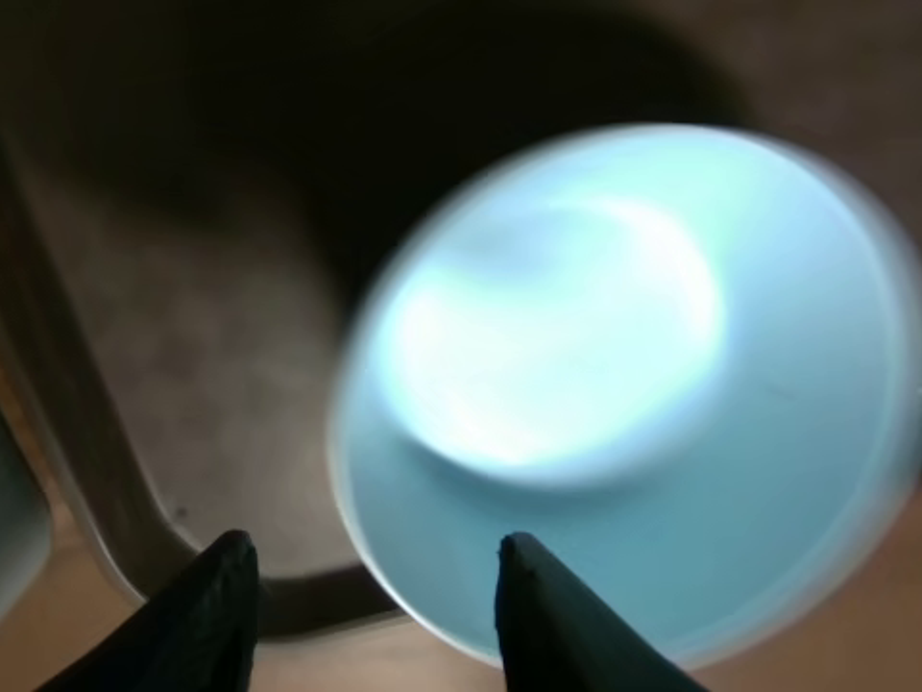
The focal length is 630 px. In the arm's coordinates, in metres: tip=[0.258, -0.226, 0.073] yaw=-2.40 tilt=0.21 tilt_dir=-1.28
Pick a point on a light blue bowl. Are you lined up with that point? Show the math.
Light blue bowl: at (713, 537)
Going straight down, the gripper lands at: (341, 412)
Offset right in the image ≈ 0.086 m
Offset up in the image ≈ -0.023 m
Image right, in the arm's axes = (cos(yaw), sin(yaw)) = (cos(-2.40), sin(-2.40)) = (-0.737, -0.675)
Image up, in the arm's axes = (-sin(yaw), cos(yaw)) = (0.675, -0.737)
Move = offset right × image right + offset up × image up = 0.086 × (-0.737, -0.675) + (-0.023) × (0.675, -0.737) = (-0.079, -0.041) m
New position = tip + move = (0.258, -0.226) + (-0.079, -0.041) = (0.179, -0.267) m
Distance to move = √((-0.079)² + (-0.041)²) = 0.089 m
Lined up (within 0.02 m)? 0.089 ≥ 0.02, so no
